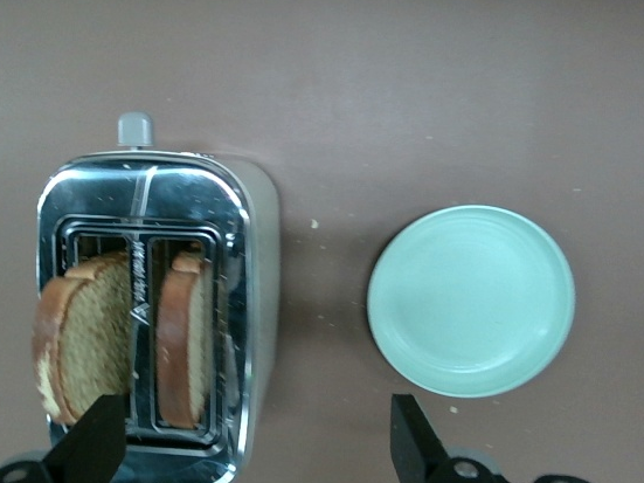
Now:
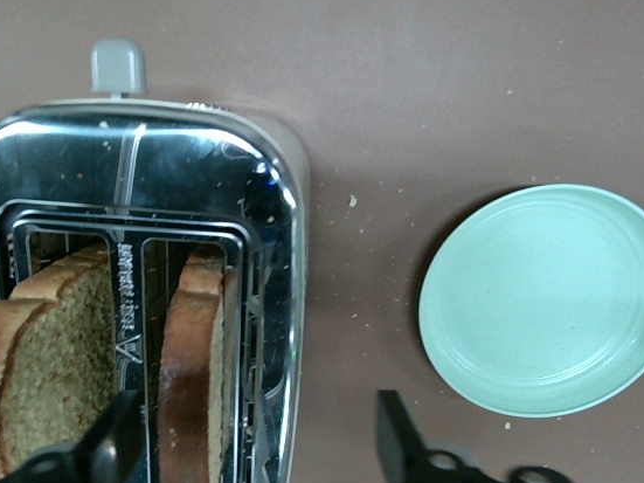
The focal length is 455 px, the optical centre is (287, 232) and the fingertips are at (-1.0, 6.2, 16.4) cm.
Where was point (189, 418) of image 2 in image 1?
[175, 351]
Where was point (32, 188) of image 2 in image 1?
[80, 207]
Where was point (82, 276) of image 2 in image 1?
[109, 266]
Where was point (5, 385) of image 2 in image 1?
[63, 326]
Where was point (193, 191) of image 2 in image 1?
[182, 206]
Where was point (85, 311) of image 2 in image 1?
[111, 291]
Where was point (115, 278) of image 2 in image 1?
[131, 265]
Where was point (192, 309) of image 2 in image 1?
[179, 277]
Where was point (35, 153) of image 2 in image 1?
[83, 185]
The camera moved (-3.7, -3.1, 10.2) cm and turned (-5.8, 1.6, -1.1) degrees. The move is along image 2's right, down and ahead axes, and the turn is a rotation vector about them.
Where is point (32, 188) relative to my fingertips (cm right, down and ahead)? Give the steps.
Same point in image 1: (80, 207)
Lens distortion: small
With the camera's turn undone = (80, 207) rotated by (5.8, -1.6, 1.1) degrees = (63, 156)
Shift in y = 156 − 188 = -32 px
Pixels from centre = 156 − 232 = -76 px
Depth = (focal length × move down − pixels from centre × move ahead) ÷ shift = (455 × (-3.1) − (-76) × 10.2) ÷ (-32) = (-1410.5 − (-775.2)) ÷ (-32) = -635.3 ÷ (-32) = 19.9 cm
Right of the camera = (x − centre x) × depth ÷ focal length = (32 − 287) × 19.9 ÷ 455 = -11.2 cm
Down from the camera = (y − centre y) × depth ÷ focal length = (188 − 232) × 19.9 ÷ 455 = -1.9 cm
From the fingertips = (right, down, depth) − fingertips = (-11.2, -1.9, 19.9) − (-1.0, 6.2, 16.4) = (-10.2, -8.1, 3.5) cm
Would closing now pinch that exact spot? no
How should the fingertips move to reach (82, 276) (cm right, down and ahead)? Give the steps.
Same point in image 1: (109, 266)
Lens distortion: small
With the camera's turn undone = (109, 266) rotated by (5.8, -1.6, 1.1) degrees = (94, 216)
Shift in y = 216 − 276 = -60 px
Pixels from centre = 216 − 232 = -16 px
Depth = (focal length × move down − pixels from centre × move ahead) ÷ shift = (455 × (-3.1) − (-16) × 10.2) ÷ (-60) = (-1410.5 − (-163.2)) ÷ (-60) = -1247.3 ÷ (-60) = 20.8 cm
Right of the camera = (x − centre x) × depth ÷ focal length = (82 − 287) × 20.8 ÷ 455 = -9.4 cm
Down from the camera = (y − centre y) × depth ÷ focal length = (276 − 232) × 20.8 ÷ 455 = 2.0 cm
From the fingertips = (right, down, depth) − fingertips = (-9.4, 2.0, 20.8) − (-1.0, 6.2, 16.4) = (-8.4, -4.2, 4.4) cm
Would closing now pinch that exact spot? no
